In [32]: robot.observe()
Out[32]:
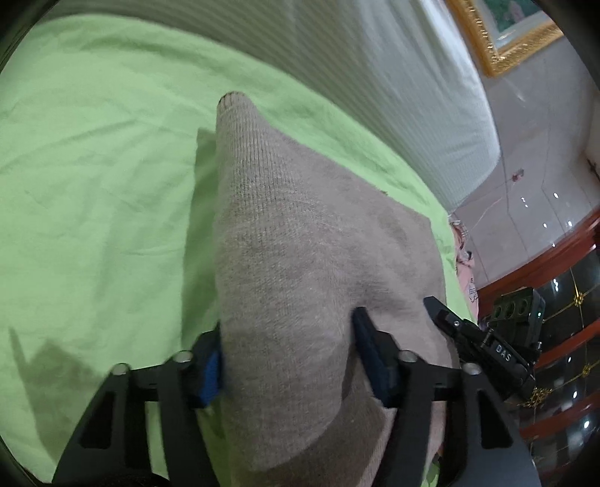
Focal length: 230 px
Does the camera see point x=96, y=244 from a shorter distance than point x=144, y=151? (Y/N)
Y.
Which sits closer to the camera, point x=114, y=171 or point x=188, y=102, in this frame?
Point x=114, y=171 is closest.
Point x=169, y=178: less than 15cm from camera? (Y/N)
Y.
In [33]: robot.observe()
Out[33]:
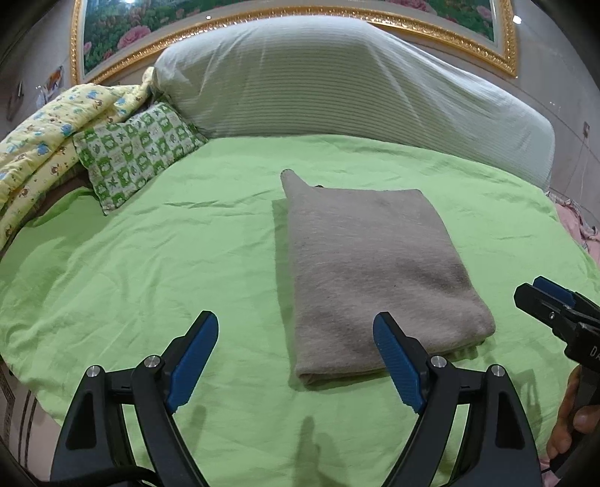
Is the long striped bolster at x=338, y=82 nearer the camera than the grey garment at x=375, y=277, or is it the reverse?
I'd say the grey garment.
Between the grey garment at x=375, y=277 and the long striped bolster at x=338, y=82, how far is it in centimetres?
Roughly 51cm.
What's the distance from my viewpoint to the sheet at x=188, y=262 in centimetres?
That's 30cm.
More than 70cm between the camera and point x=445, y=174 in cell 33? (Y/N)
N.
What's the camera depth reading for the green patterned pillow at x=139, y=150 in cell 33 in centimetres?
It's 46cm away.
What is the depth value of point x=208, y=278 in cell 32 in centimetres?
12cm, roughly.
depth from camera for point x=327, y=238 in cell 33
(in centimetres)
Roughly 24cm.
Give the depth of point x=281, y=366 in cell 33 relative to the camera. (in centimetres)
It's 21cm away.
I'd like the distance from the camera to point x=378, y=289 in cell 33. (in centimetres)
Depth: 21cm.
